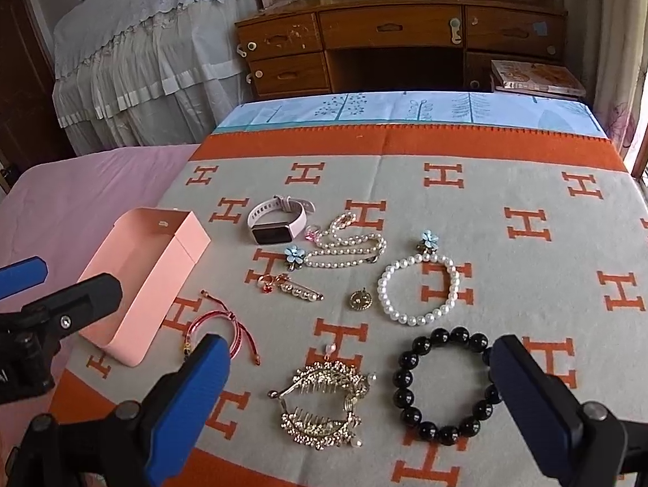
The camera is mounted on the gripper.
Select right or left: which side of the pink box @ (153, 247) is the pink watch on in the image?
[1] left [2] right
2
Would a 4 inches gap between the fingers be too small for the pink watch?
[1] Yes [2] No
2
